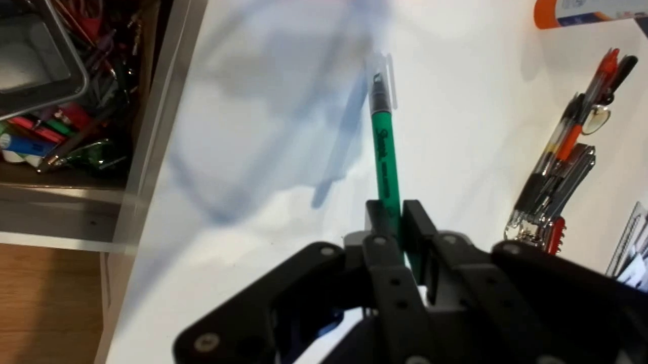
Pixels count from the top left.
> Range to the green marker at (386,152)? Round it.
approximately 18 centimeters
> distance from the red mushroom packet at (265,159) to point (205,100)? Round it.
no red mushroom packet in this image
